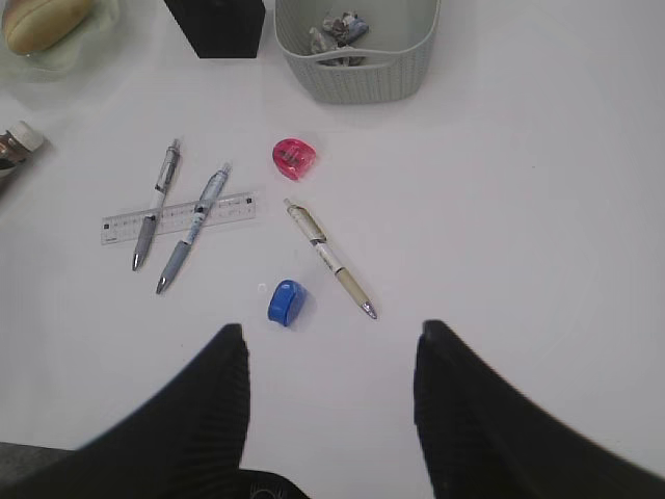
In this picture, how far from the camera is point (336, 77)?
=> Roughly 48.2 cm
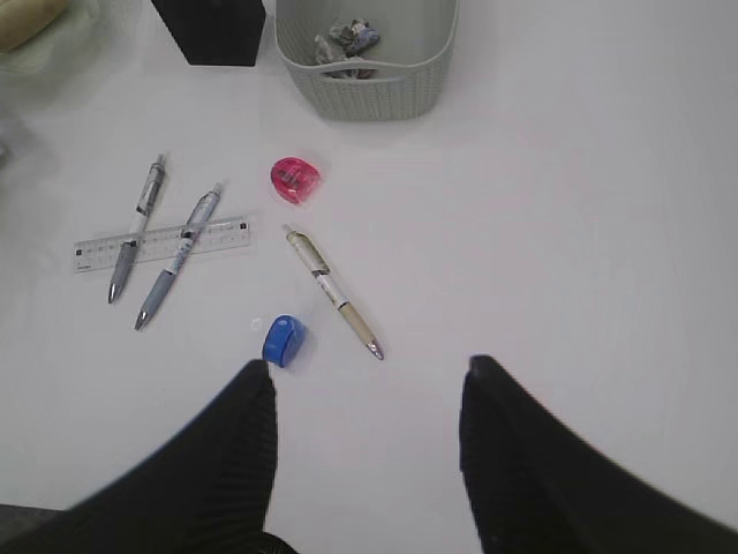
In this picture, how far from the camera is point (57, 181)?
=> Roughly 55.6 cm
